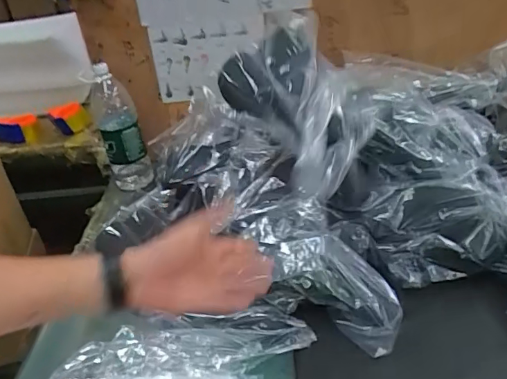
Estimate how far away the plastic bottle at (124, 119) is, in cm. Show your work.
Edge pixels: (97, 62), (139, 189)
Physical span ≈ 33.8 cm
Span in pixels = √((139 - 97)² + (189 - 62)²) = 134 px
Focal length ≈ 470 px
Depth = focal length × physical span / span in pixels = 470 × 33.8 / 134 = 118.6 cm
